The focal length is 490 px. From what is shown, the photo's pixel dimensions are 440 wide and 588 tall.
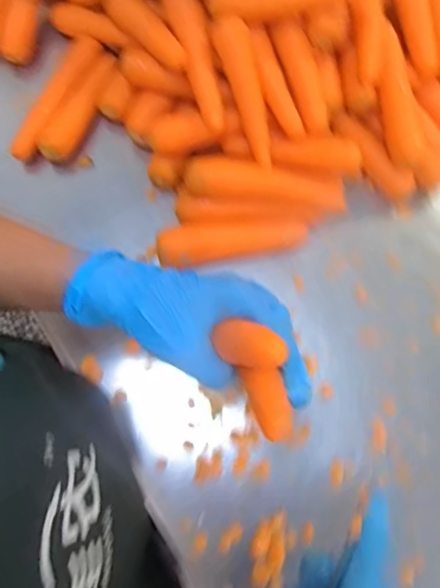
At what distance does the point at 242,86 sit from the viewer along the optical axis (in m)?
0.550

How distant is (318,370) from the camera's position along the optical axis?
0.566 meters

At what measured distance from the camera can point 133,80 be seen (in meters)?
0.587

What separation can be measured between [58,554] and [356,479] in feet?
1.039

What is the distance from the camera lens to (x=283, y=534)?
528mm

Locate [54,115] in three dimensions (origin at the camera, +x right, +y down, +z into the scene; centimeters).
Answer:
(-20.2, -22.1, 58.7)

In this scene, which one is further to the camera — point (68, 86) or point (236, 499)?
point (68, 86)

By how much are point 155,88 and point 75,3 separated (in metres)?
0.200

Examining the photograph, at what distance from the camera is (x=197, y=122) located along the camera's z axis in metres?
0.564

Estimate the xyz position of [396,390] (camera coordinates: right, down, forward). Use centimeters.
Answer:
(19.5, 10.0, 56.1)

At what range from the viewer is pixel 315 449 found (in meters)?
0.545

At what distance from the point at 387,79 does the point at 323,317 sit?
0.295 metres

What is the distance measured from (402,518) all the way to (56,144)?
0.563m

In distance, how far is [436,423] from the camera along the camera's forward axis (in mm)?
551

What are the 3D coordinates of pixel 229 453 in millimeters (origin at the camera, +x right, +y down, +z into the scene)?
(12, 155, 549)

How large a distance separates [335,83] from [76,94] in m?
0.334

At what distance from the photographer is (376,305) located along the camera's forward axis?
0.580 m

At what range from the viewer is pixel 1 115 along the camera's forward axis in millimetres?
684

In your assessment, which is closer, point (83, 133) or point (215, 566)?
point (215, 566)

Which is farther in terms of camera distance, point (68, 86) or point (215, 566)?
point (68, 86)

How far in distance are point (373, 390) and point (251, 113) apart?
0.342 metres
